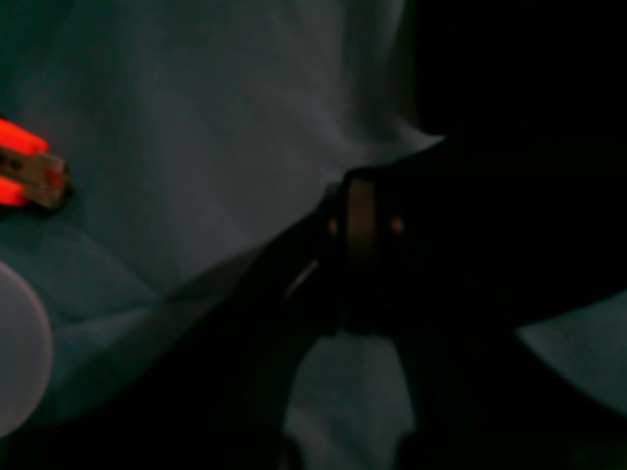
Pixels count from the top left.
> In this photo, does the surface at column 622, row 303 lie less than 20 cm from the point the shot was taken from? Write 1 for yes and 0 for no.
1
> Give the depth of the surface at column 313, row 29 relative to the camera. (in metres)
0.145 m.
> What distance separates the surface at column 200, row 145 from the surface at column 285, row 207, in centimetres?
4.3 cm.
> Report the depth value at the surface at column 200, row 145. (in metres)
0.153 m.
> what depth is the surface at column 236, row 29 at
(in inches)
5.9 in.
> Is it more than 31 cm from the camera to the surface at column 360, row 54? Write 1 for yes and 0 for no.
0
